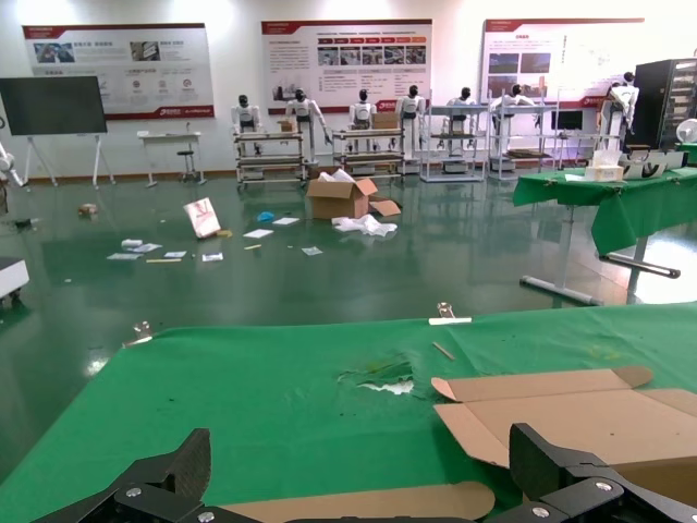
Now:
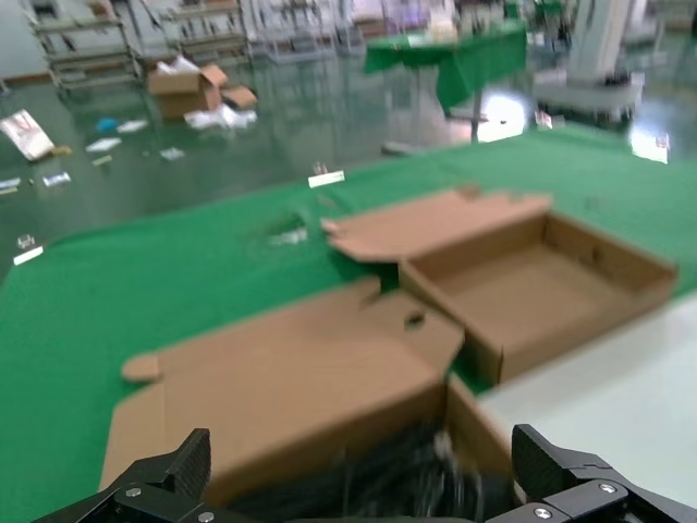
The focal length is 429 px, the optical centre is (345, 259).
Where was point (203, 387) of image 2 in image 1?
out of view
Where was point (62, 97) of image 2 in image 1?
[240, 189]
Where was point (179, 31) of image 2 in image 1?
[346, 147]
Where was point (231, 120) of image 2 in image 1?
[372, 228]
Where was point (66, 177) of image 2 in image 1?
[220, 256]
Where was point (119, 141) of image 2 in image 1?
[271, 232]
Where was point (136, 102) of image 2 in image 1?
[296, 201]
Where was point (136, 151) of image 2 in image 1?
[283, 244]
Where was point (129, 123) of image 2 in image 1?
[284, 218]
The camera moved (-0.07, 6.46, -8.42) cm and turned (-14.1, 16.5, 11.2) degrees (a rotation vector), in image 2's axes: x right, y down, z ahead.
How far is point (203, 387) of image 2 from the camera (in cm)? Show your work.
Match in image 1: out of view, so can't triangulate
Estimated depth ≈ 40.7 cm
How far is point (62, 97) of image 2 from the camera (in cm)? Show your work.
Match in image 1: (240, 189)
Lens distortion: small
Corrected for the turn = (240, 189) rotated by (14.1, -16.5, -11.2) degrees = (54, 97)
Disparity in x = 54 - 62 = -8 px, too small to triangulate
Estimated depth ≈ 548.7 cm
